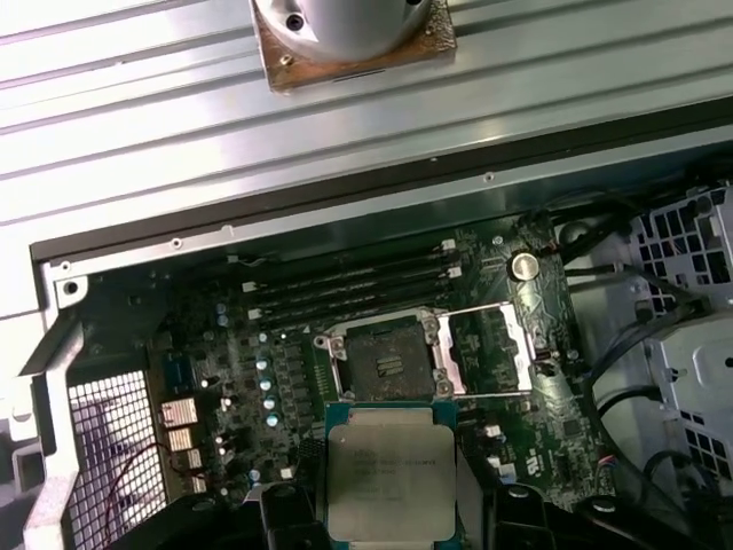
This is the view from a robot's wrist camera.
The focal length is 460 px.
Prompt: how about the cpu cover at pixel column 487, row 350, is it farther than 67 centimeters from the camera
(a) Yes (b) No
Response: b

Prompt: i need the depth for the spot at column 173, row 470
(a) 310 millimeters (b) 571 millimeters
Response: a

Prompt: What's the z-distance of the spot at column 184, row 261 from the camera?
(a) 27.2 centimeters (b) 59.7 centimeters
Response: a

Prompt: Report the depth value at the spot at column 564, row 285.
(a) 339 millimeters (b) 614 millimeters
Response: a

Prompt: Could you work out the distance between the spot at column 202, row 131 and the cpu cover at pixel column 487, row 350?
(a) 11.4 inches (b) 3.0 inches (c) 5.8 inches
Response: a

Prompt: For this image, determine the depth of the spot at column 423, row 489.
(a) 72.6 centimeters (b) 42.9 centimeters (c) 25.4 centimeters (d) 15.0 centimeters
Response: d

